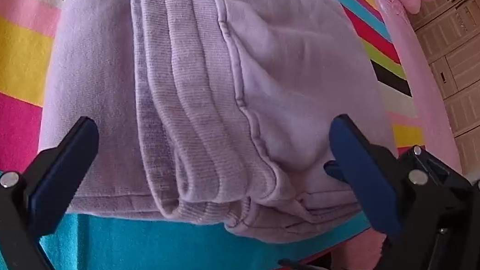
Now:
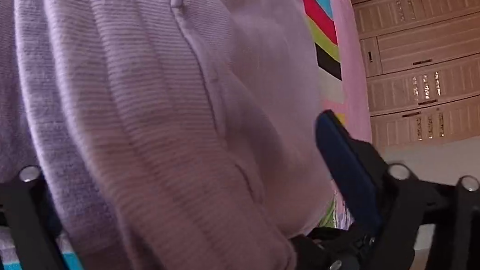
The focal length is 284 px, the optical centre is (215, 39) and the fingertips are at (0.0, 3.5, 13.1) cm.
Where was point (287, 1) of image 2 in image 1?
[333, 18]
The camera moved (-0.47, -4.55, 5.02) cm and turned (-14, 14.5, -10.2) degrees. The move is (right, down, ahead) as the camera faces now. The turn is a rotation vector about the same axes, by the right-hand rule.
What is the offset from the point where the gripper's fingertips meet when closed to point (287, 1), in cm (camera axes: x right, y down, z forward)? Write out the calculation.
In image 1: (333, 18)
Lens distortion: small
Corrected for the turn = (333, 18) rotated by (14, -14.5, 10.2) degrees = (266, -36)
Shift in y = -36 - 1 = -37 px
Pixels from centre = -36 - 39 = -75 px
Depth = (focal length · move down - pixels from centre · move ahead) / shift = (284 · (-4.55) - (-75) · 5.02) / (-37) = (-1292.2 - (-376.5)) / (-37) = -915.7 / (-37) = 24.7 cm
Right of the camera ≈ 6.4 cm
Down from the camera ≈ -3.4 cm
From the fingertips = (right, down, depth) - fingertips = (6.4, -3.4, 24.7) - (0.0, 3.5, 13.1) = (6.4, -6.9, 11.6) cm
Between the fingers? no
